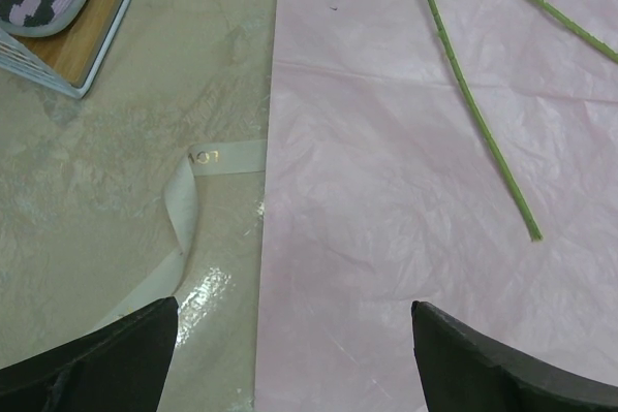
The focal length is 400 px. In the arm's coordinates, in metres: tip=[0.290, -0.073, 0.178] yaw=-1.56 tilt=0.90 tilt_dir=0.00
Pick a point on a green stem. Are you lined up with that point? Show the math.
Green stem: at (534, 233)
Spot straight below the gripper: (298, 287)
Offset right in the picture ≈ 0.192 m
Offset up in the picture ≈ 0.043 m
Picture right, in the arm's axes = (cos(yaw), sin(yaw)) = (cos(-1.56), sin(-1.56)) = (0.011, -1.000)
Picture up, in the arm's axes = (-sin(yaw), cos(yaw)) = (1.000, 0.011)
Move = offset right × picture right + offset up × picture up = 0.192 × (0.011, -1.000) + 0.043 × (1.000, 0.011) = (0.045, -0.192) m
New position = tip + move = (0.290, -0.073) + (0.045, -0.192) = (0.335, -0.265) m
Length of the move = √(0.045² + (-0.192)²) = 0.197 m
Lined up (within 0.02 m)? 0.197 ≥ 0.02, so no
